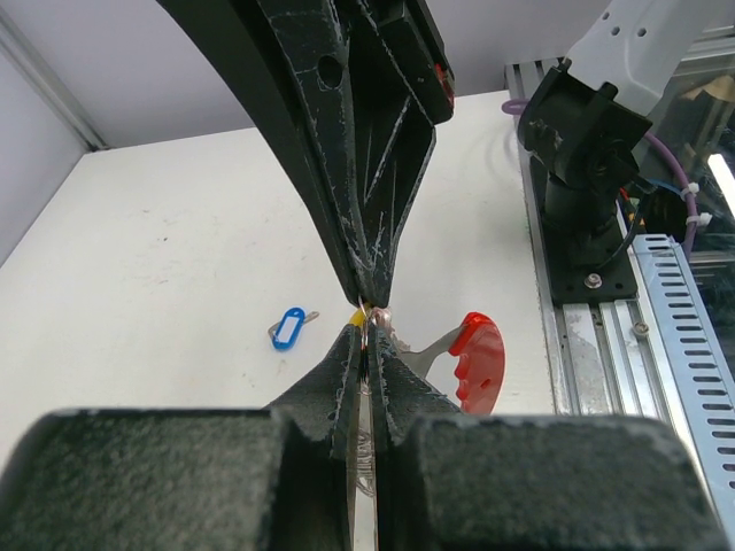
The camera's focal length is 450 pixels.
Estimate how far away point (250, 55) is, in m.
0.136
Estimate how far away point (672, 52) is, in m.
0.304
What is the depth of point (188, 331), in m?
0.475
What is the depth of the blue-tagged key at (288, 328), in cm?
44.1
